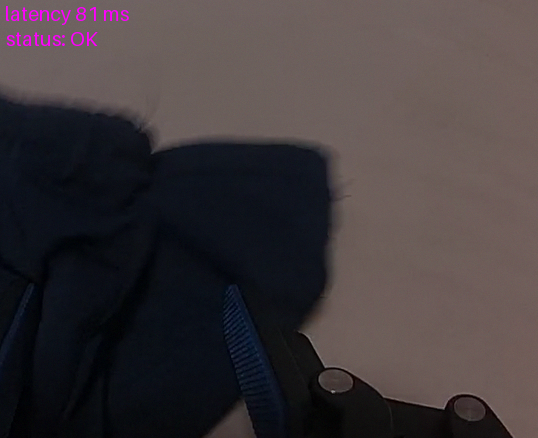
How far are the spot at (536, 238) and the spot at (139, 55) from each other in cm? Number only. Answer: 16.8
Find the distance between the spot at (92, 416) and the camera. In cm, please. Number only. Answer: 10.8
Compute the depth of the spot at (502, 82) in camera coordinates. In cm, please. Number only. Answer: 19.2
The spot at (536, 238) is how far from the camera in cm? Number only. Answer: 16.0
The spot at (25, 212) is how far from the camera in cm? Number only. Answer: 12.6
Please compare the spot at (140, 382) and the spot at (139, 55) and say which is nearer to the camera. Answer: spot at (140, 382)
